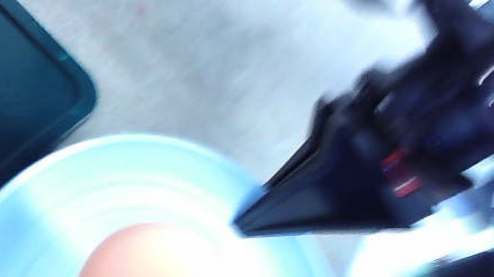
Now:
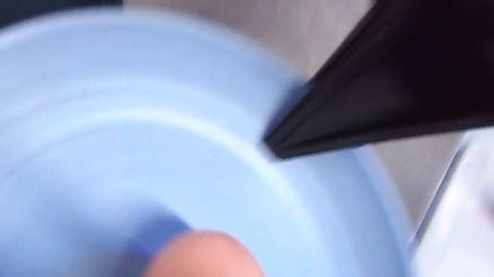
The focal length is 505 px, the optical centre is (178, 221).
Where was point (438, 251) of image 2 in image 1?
out of view
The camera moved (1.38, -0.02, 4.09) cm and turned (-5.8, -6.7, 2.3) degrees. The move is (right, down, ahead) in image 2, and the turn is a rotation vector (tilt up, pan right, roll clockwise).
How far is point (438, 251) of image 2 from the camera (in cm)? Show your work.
Same point in image 1: out of view, so can't triangulate
Depth by eye: about 33.5 cm
